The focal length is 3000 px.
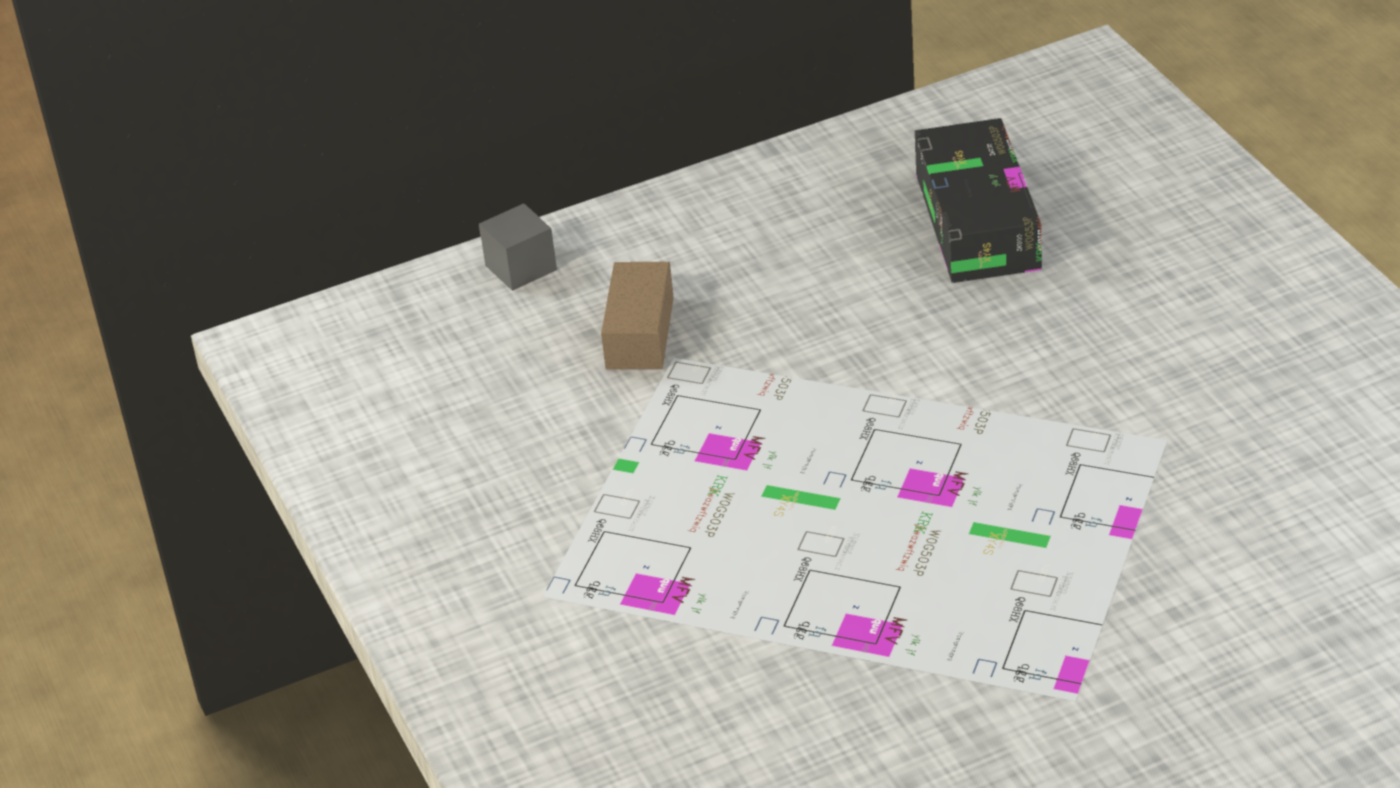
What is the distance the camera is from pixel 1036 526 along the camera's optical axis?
164.7 centimetres

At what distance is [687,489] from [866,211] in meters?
0.274

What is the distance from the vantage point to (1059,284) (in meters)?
1.808

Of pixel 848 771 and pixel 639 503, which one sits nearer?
pixel 848 771

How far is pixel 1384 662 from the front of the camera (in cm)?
154.9

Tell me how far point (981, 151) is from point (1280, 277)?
0.656ft

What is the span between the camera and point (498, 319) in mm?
1824

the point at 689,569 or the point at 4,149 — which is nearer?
the point at 689,569

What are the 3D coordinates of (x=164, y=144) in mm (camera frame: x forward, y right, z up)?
(2120, -378, 176)

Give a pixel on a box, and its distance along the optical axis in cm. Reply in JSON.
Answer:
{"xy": [637, 315], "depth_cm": 177.0}

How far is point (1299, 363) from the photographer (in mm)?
1735

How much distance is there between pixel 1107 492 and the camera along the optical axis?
1663 mm

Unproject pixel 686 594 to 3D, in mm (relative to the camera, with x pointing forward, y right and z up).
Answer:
(1627, -7, -109)

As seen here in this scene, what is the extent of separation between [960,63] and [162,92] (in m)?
1.185

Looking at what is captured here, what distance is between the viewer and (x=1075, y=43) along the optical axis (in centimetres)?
200.2

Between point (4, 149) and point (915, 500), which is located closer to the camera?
point (915, 500)

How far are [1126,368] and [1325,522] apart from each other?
0.550ft

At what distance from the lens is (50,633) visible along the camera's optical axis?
253.9 centimetres
